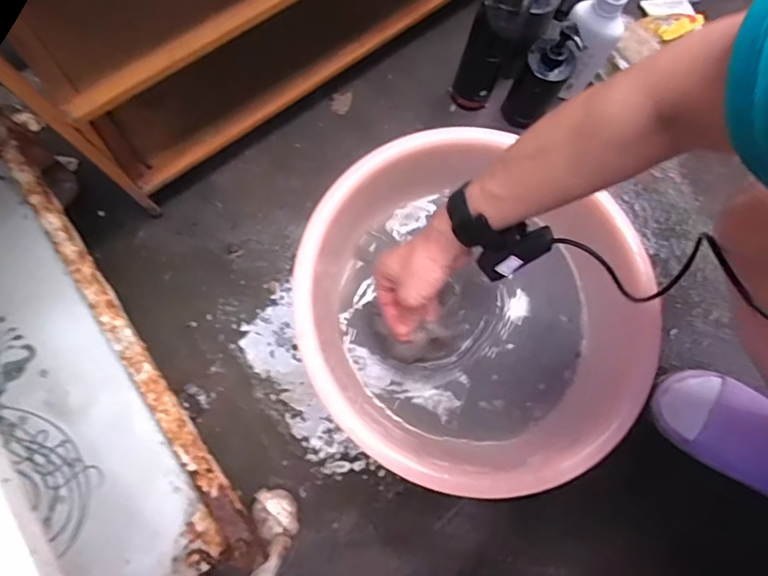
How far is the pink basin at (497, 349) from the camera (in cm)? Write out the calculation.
Edge pixels: (469, 125), (469, 499)
True size ≈ 44.2 cm
Apparent size = 499 - 125 = 374 px
Focal length ≈ 510 px
Depth = focal length * true size / apparent size = 510 * 44.2 / 374 = 60.3 cm
